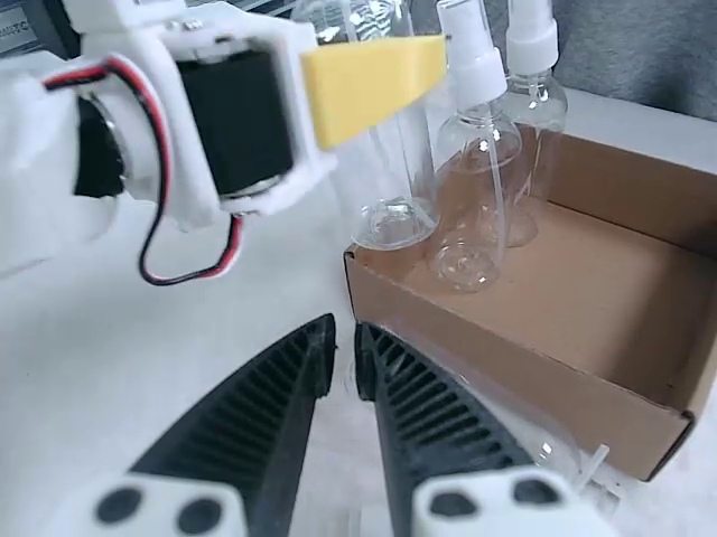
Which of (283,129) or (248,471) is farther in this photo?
(283,129)

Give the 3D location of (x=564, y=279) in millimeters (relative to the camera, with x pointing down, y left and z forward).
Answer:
(7, -124, 321)

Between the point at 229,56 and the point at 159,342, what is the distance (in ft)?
0.663

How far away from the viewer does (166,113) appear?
0.407 ft

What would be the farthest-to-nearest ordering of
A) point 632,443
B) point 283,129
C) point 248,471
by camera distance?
point 632,443 > point 283,129 > point 248,471

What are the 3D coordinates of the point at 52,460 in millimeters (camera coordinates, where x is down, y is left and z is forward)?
(92, 151, 241)

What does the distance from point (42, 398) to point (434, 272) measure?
235 mm

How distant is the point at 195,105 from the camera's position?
127 mm

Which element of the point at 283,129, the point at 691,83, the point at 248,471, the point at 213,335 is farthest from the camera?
the point at 691,83

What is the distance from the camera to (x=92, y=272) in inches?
13.14

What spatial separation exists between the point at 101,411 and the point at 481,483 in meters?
0.241

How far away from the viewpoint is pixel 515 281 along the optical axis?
0.322m

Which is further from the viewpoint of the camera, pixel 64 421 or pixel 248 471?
pixel 64 421

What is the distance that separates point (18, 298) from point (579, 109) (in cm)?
46.6

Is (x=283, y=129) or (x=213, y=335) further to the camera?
(x=213, y=335)

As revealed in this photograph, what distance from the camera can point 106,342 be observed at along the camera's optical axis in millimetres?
290

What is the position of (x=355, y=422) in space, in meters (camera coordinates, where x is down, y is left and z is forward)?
(0.074, 0.006, 0.244)

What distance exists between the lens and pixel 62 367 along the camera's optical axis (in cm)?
28.0

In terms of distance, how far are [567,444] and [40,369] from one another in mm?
277

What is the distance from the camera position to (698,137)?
0.412 meters

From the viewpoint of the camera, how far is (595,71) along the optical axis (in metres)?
0.440

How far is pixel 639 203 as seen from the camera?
0.312m

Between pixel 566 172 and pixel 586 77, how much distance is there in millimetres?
174
